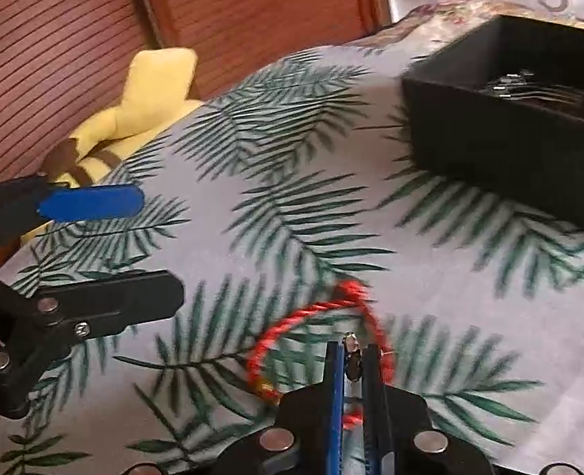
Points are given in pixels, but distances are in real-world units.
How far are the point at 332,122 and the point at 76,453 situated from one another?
260 mm

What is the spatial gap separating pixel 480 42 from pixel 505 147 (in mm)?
103

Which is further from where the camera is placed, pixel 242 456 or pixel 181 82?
pixel 181 82

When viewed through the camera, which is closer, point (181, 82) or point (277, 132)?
point (277, 132)

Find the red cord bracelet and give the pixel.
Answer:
[313, 321]

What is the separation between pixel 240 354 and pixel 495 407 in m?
0.10

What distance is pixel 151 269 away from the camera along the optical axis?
0.775ft

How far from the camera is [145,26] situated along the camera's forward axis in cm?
80.8

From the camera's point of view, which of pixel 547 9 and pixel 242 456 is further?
pixel 547 9

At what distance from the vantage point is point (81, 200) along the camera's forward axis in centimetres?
21.2

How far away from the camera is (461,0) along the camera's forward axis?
1.20 metres

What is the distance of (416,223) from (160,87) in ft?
1.73

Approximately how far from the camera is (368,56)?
371 millimetres

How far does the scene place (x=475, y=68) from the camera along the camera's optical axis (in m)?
0.23

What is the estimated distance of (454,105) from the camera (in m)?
0.18

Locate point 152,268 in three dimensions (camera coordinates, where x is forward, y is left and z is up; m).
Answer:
(0.236, 0.081, -0.017)

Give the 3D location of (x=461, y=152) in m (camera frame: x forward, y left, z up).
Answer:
(0.196, -0.083, 0.043)

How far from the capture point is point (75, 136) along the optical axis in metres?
0.53
